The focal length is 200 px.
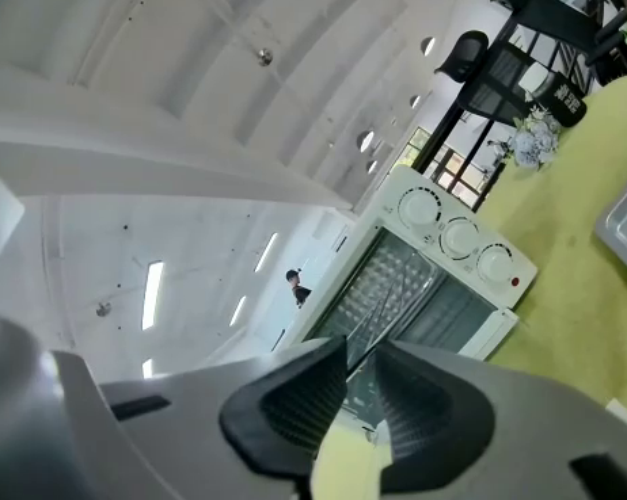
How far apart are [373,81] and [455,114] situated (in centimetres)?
494.6

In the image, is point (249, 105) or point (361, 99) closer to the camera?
point (249, 105)

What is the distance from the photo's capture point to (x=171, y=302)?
4.003m

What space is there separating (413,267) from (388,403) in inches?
16.75

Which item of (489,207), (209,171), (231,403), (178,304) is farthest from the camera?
(178,304)

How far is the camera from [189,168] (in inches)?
48.36

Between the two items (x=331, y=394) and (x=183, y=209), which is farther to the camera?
(x=183, y=209)

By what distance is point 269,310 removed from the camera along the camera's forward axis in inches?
246.59

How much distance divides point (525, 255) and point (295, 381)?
39.5cm

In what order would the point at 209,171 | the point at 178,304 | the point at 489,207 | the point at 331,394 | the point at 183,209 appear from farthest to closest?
the point at 178,304
the point at 183,209
the point at 209,171
the point at 489,207
the point at 331,394

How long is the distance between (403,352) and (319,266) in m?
5.591

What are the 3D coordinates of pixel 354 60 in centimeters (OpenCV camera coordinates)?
(68.0, -406.9, 333.3)

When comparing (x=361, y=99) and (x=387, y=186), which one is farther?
(x=361, y=99)

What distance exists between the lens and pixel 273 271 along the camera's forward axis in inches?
244.95

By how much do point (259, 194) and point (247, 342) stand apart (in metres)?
5.814

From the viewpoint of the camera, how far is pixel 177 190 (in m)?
1.238

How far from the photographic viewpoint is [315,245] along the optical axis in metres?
5.696

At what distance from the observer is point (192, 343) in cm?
530.3

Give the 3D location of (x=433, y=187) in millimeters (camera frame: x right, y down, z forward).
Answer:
(141, -75, 209)

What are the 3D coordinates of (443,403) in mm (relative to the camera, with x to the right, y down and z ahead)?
(41, 53, 51)

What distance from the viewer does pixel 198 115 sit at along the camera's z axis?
89.18 inches

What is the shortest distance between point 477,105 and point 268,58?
209.2 cm

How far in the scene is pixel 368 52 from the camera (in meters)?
3.313
